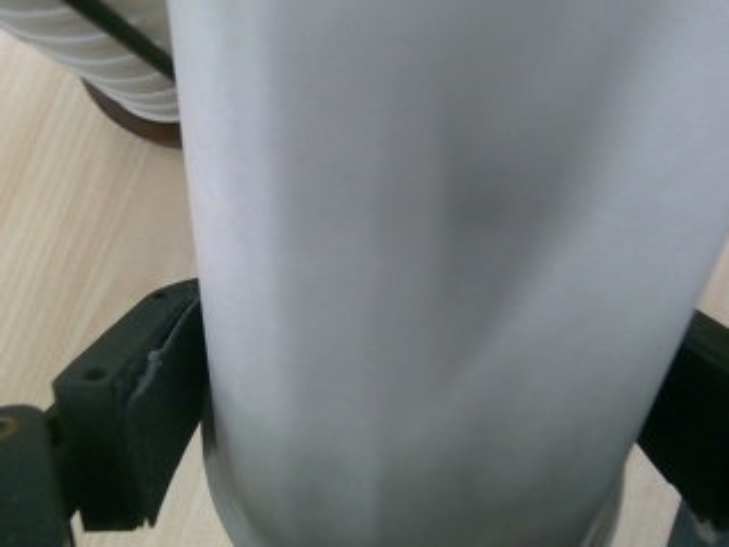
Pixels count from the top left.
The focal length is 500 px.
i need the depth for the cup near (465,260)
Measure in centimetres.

Approximately 4.6 centimetres.

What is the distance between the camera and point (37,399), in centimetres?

That's 22.1 centimetres.

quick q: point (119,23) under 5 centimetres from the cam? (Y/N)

N.

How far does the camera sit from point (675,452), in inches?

I'd say 2.7 inches.

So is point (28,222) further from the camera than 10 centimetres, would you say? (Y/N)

Y.

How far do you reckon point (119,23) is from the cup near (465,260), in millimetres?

Best guess: 130 millimetres.

